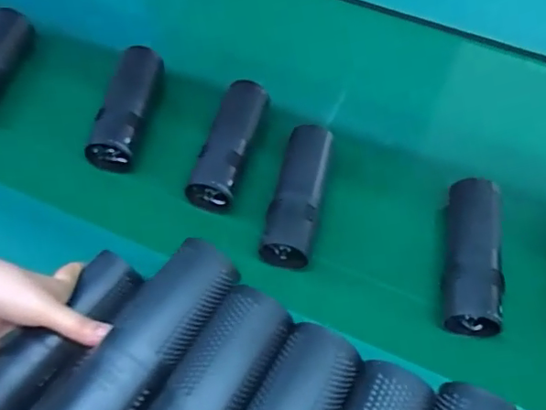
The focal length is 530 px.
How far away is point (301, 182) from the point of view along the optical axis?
1.852 ft

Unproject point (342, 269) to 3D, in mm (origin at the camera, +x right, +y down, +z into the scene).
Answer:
(75, 70, 570)

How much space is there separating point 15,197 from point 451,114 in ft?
2.005

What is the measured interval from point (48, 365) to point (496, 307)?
1.337 ft

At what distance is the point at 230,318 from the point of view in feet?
1.215

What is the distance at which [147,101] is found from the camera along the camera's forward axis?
67.6 cm

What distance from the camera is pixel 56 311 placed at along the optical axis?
0.398 meters

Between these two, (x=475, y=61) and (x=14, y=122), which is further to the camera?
(x=475, y=61)

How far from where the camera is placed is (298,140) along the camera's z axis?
23.94 inches

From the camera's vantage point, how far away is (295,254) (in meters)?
0.556

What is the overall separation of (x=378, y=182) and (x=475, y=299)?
187 mm

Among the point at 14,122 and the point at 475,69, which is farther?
the point at 475,69

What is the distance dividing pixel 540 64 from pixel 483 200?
1.098 ft

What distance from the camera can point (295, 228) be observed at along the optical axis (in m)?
0.531

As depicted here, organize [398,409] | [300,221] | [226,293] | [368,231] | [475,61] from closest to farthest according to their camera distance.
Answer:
[398,409]
[226,293]
[300,221]
[368,231]
[475,61]

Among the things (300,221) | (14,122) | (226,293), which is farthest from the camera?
(14,122)

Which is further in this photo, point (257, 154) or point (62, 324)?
point (257, 154)

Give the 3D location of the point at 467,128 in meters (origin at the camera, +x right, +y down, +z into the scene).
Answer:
(0.294, -0.116, 0.799)

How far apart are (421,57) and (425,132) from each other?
0.361 ft

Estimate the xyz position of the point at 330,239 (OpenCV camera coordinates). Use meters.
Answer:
(0.063, 0.038, 0.580)

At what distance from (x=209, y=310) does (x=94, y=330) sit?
9.7 cm

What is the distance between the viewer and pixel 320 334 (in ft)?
1.201

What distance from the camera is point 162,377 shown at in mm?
356
